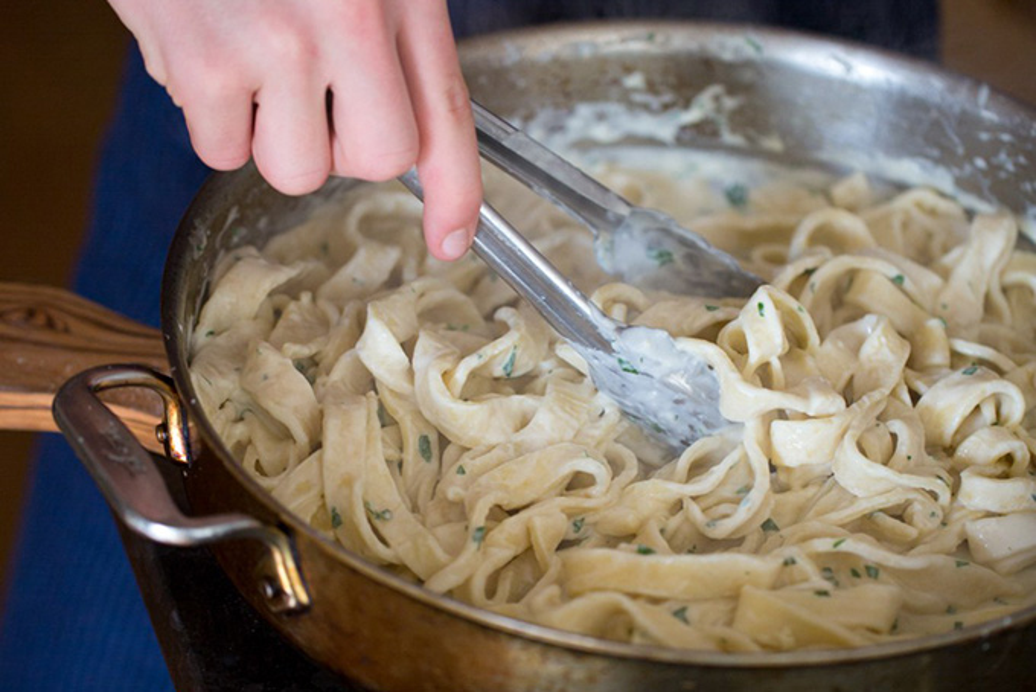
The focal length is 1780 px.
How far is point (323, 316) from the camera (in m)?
0.648
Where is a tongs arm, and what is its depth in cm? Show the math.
Location: (533, 278)
Edges: (410, 169), (611, 348)
Apparent span = √((611 - 410)² + (348 - 169)²) = 269 px
Actual span ≈ 8.6 cm
Distance = focal length · actual span / apparent span = 1780 · 8.6 / 269 = 56.9 cm
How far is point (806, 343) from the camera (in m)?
0.626
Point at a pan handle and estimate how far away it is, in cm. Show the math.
Location: (151, 488)
Edges: (66, 384), (303, 607)
Apparent span = √((303 - 66)² + (607 - 384)²) = 325 px
Actual span ≈ 9.0 cm
Distance = focal length · actual span / apparent span = 1780 · 9.0 / 325 = 49.3 cm
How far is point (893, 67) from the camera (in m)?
0.698
